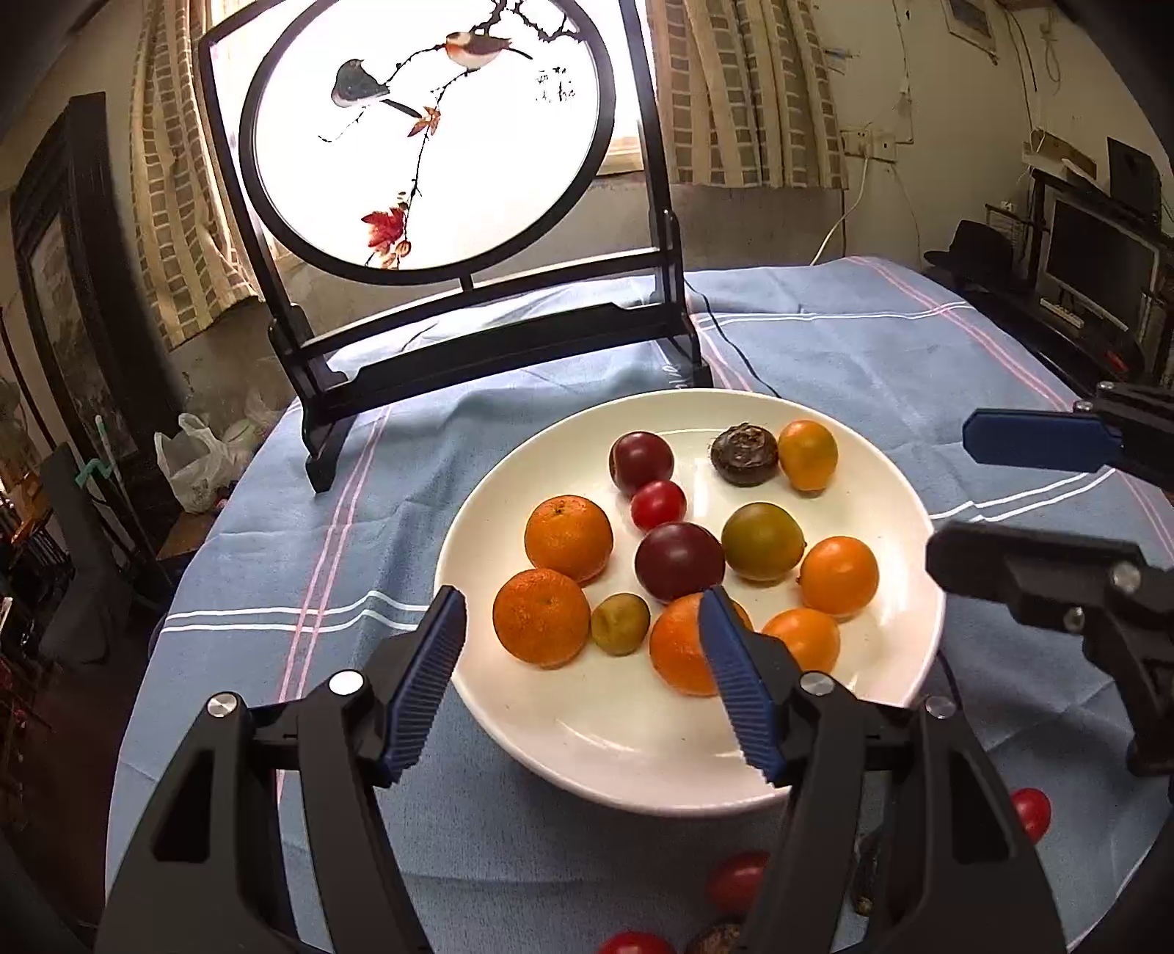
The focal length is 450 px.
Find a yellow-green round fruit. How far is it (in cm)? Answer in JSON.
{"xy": [764, 544], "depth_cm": 19.4}
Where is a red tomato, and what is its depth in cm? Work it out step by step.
Location: (658, 501)
Edge pixels: (631, 513), (684, 494)
Apparent size = √((684 − 631)² + (513 − 494)²) = 56 px
True size ≈ 3.0 cm
Depth = focal length × true size / apparent size = 450 × 3.0 / 56 = 24.1 cm
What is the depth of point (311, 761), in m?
0.053
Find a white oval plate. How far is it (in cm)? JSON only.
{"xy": [596, 726], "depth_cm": 17.2}
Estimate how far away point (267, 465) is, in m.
0.380
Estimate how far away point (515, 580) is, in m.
0.195
